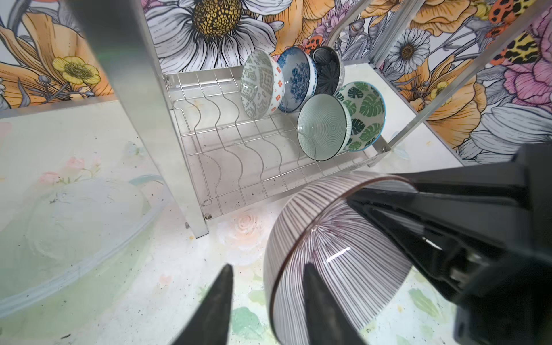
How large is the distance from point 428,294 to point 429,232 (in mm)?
321

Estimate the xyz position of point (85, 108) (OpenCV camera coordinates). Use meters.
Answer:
(-0.363, -0.106, 0.382)

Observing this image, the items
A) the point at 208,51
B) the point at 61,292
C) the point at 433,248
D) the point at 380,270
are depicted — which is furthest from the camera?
the point at 208,51

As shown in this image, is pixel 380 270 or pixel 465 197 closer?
pixel 465 197

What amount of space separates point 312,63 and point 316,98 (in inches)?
2.57

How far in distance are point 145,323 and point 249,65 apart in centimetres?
42.4

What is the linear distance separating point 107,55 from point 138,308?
11.76 inches

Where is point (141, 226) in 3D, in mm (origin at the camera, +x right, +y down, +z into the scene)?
(-198, 87, 300)

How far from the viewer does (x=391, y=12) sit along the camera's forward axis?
590 millimetres

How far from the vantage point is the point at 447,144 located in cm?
59.0

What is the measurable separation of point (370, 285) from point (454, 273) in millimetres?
50

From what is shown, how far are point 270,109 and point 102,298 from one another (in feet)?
1.168

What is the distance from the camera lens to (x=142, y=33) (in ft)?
0.247

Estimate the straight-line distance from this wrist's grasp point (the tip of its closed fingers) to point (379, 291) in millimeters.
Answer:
95

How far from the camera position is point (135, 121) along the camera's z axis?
0.336 ft

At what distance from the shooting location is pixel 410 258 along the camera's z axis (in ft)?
0.407

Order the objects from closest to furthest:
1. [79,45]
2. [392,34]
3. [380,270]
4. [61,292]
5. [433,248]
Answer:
1. [433,248]
2. [380,270]
3. [61,292]
4. [79,45]
5. [392,34]

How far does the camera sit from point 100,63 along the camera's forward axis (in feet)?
0.252

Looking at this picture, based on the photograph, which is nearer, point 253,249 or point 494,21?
point 253,249

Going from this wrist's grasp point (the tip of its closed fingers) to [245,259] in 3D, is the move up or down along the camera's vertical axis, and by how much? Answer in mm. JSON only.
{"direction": "down", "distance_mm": 85}

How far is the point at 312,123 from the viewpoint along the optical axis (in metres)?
0.384

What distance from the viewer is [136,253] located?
28.2 centimetres

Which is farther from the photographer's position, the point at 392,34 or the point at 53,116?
the point at 392,34

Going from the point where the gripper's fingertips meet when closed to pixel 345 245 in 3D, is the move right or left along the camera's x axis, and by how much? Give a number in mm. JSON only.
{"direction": "right", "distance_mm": 60}

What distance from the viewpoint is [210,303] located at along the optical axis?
6.8cm

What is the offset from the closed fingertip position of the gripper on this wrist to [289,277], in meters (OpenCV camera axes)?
(0.014, 0.019, 0.036)

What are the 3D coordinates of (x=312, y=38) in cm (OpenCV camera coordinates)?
(12.4, -33.5, 54.3)
